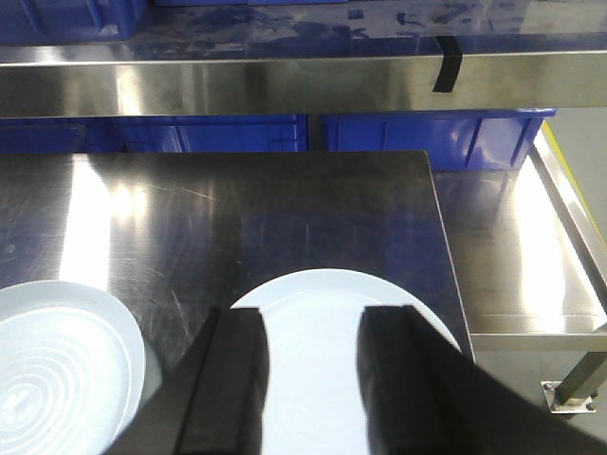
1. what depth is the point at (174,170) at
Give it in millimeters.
Estimated at 485 millimeters.
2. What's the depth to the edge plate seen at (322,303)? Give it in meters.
0.36 meters.
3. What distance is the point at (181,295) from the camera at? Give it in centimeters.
Approximately 37 centimeters.
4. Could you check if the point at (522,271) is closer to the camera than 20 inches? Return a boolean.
false
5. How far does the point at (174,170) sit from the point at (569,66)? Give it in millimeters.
I get 384 millimeters.
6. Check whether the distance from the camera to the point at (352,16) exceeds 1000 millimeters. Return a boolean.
false
